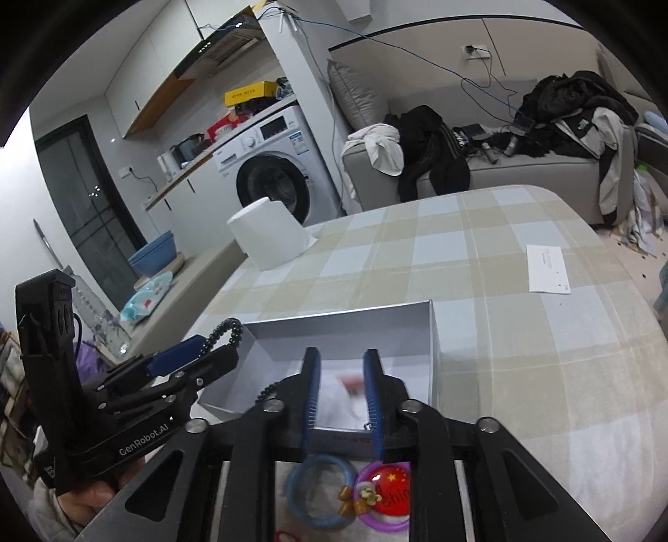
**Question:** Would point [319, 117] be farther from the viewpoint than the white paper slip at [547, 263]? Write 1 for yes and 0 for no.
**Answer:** 1

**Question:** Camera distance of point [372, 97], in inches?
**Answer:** about 39 in

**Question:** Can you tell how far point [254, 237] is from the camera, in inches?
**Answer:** about 18 in

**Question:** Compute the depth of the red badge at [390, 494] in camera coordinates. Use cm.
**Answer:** about 12 cm

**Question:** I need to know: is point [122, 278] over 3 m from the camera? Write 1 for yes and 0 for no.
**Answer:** 0

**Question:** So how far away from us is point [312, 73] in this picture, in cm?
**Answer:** about 85 cm

